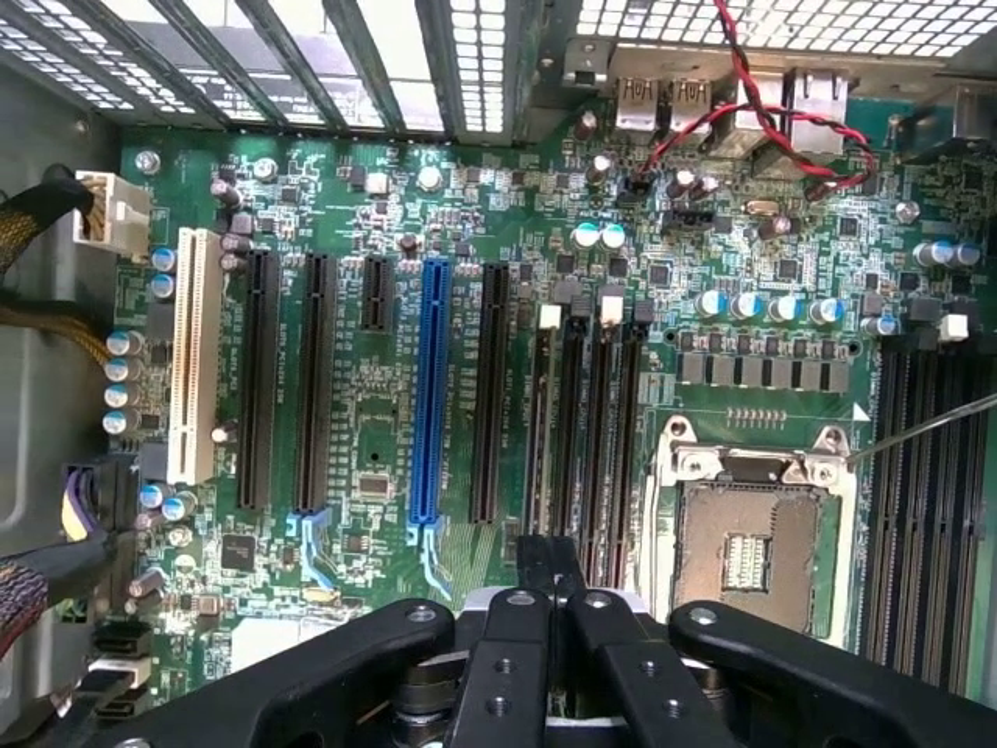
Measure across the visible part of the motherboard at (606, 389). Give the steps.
Actual size ≈ 27.4 cm
Opposite edges: (107, 418), (884, 374)
Size in the image = √((884 − 107)² + (418 − 374)²) = 778 px
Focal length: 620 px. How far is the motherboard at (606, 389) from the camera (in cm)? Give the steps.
Distance from the camera = focal length × actual size ÷ size in the image = 620 × 27.4 ÷ 778 = 21.8 cm
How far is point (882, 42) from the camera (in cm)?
17.3
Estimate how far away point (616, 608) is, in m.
0.114
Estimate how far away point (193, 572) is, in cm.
22.0
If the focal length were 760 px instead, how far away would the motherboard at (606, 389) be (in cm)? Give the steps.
Distance from the camera = focal length × actual size ÷ size in the image = 760 × 27.4 ÷ 778 = 26.8 cm
